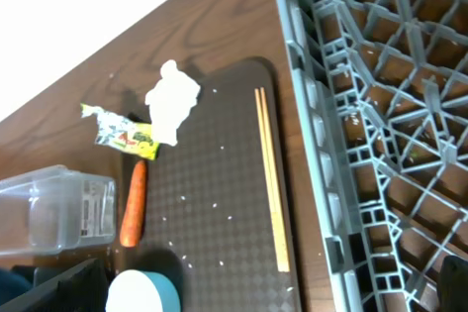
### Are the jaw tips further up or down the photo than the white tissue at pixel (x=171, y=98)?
down

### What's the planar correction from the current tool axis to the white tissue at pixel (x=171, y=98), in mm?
161 mm to the left, then 37 mm down

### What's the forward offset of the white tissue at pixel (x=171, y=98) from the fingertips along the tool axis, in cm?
41.5 cm

